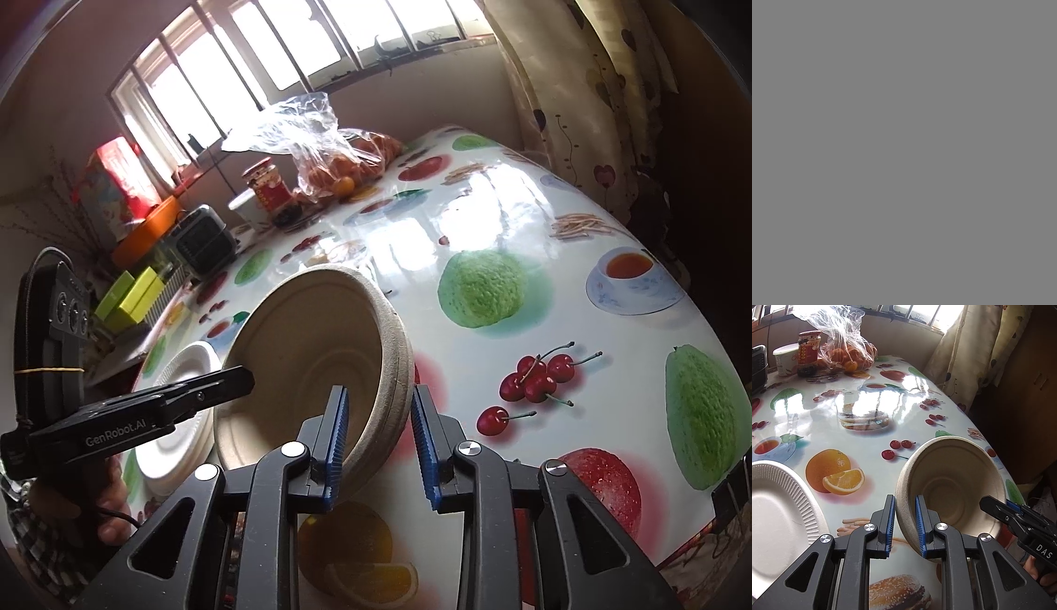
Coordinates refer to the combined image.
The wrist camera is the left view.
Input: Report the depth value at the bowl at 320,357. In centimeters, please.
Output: 18.9 centimeters.
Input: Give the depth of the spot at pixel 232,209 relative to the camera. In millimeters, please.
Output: Roughly 528 millimeters from the viewpoint.
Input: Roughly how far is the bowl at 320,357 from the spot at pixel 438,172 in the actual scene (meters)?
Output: They're about 0.356 meters apart.
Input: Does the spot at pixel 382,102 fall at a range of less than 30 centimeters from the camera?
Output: no
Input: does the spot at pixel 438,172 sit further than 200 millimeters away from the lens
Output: yes
